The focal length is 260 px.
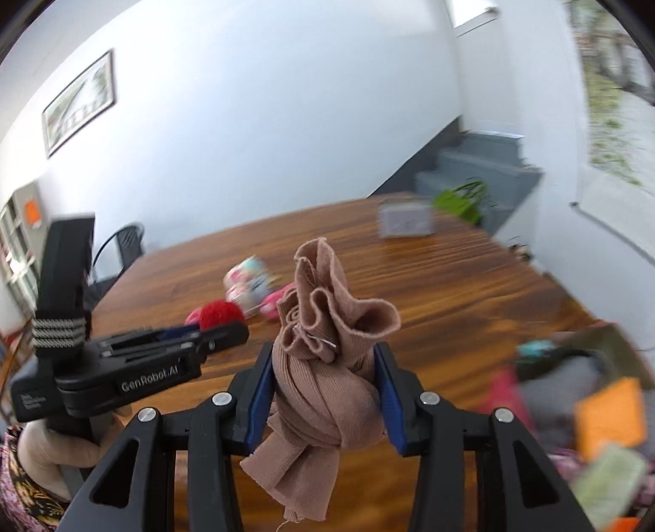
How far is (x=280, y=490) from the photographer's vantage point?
0.302 feet

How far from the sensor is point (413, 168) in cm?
186.5

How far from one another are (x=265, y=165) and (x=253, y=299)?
1.66 metres

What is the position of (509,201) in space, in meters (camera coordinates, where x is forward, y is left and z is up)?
(1.108, -0.960, 0.358)

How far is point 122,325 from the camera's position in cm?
39.5

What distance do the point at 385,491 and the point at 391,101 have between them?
206.9cm

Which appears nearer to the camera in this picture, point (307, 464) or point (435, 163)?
point (307, 464)

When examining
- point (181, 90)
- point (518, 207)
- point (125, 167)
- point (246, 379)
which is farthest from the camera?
point (125, 167)

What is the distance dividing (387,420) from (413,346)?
0.661 feet

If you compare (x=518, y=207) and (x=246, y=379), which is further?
(x=518, y=207)

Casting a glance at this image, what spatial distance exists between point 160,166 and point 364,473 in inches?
88.37

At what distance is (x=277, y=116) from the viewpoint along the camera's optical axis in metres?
1.62

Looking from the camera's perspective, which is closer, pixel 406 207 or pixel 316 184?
pixel 406 207

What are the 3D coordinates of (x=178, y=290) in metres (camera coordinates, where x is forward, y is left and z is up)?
(0.477, 0.308, -0.048)

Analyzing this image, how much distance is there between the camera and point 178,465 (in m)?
0.16

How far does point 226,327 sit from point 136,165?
226.8 centimetres

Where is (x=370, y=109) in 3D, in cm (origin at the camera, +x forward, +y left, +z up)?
(163.7, -30.9, 114.3)

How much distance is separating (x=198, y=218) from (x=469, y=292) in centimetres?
203.8

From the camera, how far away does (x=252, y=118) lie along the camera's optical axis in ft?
5.26

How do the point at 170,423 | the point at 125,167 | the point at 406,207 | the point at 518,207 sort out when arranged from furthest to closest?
1. the point at 125,167
2. the point at 518,207
3. the point at 406,207
4. the point at 170,423

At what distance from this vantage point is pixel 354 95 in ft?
5.19

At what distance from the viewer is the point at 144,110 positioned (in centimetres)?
141.6

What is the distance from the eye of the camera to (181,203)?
1824 mm
